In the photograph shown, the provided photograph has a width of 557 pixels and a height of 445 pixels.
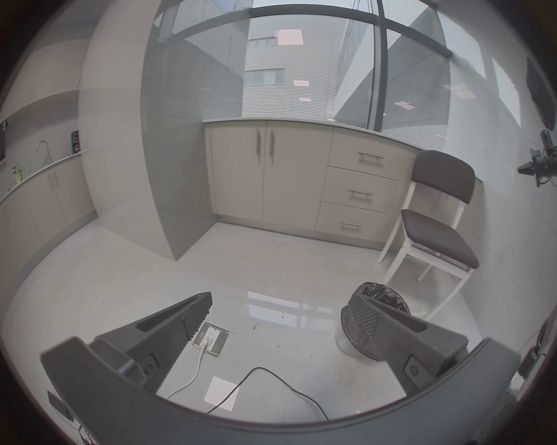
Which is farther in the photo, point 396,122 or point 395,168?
point 396,122

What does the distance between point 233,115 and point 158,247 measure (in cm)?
117.8

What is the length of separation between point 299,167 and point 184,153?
66.6cm

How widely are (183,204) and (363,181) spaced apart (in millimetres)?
1075

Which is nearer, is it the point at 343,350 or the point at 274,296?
the point at 343,350

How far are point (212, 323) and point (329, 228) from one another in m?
0.877

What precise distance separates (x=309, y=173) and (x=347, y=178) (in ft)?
0.736

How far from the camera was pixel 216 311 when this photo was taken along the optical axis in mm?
585

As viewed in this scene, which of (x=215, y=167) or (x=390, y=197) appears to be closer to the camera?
(x=390, y=197)

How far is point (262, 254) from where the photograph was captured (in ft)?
3.102

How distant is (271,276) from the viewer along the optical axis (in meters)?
0.801

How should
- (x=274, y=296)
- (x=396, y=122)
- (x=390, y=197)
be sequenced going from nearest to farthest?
(x=274, y=296), (x=390, y=197), (x=396, y=122)

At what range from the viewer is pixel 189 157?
754 millimetres

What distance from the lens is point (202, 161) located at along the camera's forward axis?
0.891 m

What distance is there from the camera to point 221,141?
847mm

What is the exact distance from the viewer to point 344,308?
1.573 ft

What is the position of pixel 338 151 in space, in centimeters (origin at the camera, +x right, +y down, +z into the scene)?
(33.5, -39.2, 74.8)

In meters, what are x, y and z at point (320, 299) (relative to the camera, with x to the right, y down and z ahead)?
(0.211, 0.389, 0.685)

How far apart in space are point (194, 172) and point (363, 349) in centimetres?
116.3

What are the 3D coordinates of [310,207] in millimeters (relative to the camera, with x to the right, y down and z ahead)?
(210, -100, 951)

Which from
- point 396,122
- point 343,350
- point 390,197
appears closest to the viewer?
point 343,350

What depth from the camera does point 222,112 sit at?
932 millimetres

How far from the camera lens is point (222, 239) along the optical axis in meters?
1.036
